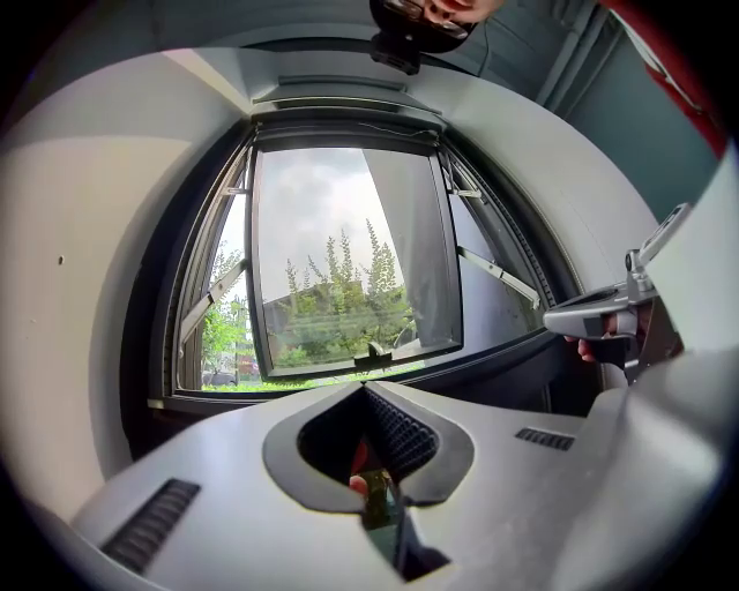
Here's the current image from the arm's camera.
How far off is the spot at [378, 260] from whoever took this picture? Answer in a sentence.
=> The range from the camera to the spot at [378, 260] is 55.7 cm.
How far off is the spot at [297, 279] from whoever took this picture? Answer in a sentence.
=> The range from the camera to the spot at [297, 279] is 50.0 cm.
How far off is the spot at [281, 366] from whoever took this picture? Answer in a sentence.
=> The range from the camera to the spot at [281, 366] is 49.9 cm.
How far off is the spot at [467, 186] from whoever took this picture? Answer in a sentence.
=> The range from the camera to the spot at [467, 186] is 47.7 cm.
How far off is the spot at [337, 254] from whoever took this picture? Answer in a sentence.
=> The range from the camera to the spot at [337, 254] is 52.7 cm.
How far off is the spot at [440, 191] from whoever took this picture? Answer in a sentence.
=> The range from the camera to the spot at [440, 191] is 57.2 cm.
